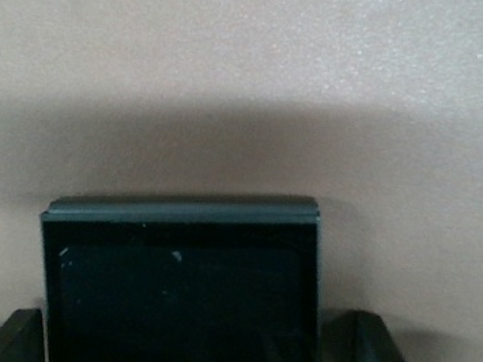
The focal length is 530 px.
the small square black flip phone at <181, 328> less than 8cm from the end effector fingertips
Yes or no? yes
